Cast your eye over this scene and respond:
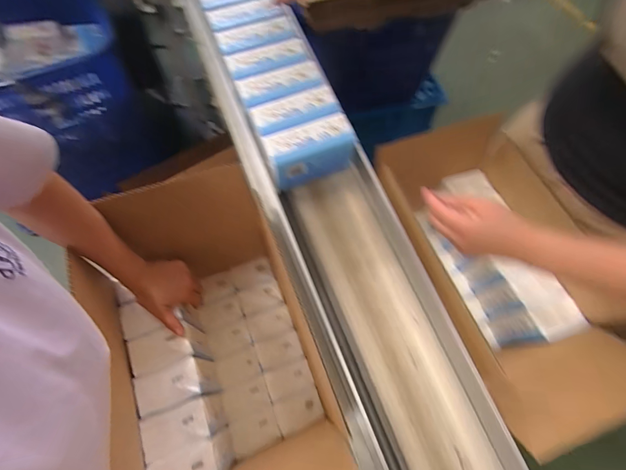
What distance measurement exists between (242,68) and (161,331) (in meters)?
0.44

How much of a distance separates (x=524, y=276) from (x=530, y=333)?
102 mm

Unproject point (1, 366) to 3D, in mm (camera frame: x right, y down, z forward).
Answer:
(-179, 76, 180)

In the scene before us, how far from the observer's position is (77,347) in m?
0.24

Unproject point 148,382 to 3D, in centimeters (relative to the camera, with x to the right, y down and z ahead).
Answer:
(-23.7, 21.2, 45.1)

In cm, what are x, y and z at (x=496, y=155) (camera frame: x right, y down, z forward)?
(36.7, -15.9, 62.7)

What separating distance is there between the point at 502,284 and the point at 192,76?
4.693ft

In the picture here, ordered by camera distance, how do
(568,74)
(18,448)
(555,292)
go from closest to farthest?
1. (18,448)
2. (568,74)
3. (555,292)

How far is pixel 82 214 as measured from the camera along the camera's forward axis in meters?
0.40

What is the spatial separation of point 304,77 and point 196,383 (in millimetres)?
501

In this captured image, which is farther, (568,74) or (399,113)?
(399,113)

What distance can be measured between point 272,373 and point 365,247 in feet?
0.99

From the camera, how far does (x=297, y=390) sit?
22.95 inches

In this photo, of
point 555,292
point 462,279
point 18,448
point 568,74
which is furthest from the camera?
point 462,279

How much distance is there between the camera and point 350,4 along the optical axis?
629 millimetres

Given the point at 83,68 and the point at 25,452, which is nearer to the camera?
the point at 25,452

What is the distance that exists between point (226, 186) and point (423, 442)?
0.48 metres

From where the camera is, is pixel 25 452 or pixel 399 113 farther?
pixel 399 113

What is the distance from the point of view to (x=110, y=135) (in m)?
1.12

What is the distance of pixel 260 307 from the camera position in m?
0.64

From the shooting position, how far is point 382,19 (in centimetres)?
68.3

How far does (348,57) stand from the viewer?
0.76 meters

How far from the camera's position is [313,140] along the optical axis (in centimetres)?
48.1
